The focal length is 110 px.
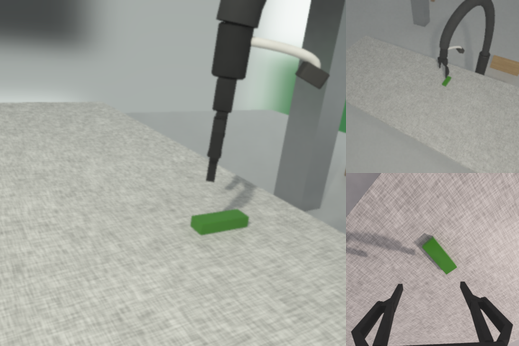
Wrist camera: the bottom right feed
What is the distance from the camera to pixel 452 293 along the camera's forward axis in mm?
298

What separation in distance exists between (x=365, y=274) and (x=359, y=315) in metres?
0.152

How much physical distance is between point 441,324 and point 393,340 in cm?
18.4

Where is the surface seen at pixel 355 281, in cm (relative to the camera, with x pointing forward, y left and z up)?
(27.0, 19.8, -5.7)

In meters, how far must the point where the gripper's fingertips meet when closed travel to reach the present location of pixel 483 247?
0.155

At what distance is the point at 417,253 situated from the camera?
0.246 meters

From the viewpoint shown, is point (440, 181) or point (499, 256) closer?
point (440, 181)

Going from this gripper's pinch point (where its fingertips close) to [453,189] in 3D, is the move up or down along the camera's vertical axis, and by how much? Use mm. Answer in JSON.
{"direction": "up", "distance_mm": 175}

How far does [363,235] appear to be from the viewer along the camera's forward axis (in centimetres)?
22.4

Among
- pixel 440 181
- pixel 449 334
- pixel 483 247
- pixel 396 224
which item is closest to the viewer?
pixel 440 181

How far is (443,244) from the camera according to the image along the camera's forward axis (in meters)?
0.240

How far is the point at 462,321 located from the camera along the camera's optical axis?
0.348 m

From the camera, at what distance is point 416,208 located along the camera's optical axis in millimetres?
208

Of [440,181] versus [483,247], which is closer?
[440,181]

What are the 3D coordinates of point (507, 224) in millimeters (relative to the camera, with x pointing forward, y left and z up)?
(227, -162, 76)

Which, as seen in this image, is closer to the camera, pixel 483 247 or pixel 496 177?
pixel 496 177

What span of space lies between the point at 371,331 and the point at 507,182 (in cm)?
53.8

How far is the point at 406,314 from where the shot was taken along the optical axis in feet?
1.067

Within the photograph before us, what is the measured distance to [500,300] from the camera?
317 mm

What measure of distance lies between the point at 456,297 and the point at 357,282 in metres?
0.271

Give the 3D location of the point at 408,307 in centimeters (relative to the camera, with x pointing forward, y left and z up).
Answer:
(31.4, 7.1, -14.3)

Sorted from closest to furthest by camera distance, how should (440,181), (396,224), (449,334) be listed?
(440,181), (396,224), (449,334)

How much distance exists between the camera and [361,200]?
0.654ft

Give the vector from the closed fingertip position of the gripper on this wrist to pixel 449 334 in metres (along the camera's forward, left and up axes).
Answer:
(0.194, -0.062, -0.222)

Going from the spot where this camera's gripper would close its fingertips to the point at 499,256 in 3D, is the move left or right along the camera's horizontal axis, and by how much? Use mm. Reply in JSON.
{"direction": "right", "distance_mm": 166}

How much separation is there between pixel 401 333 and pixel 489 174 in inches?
19.28

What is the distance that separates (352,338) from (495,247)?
529 mm
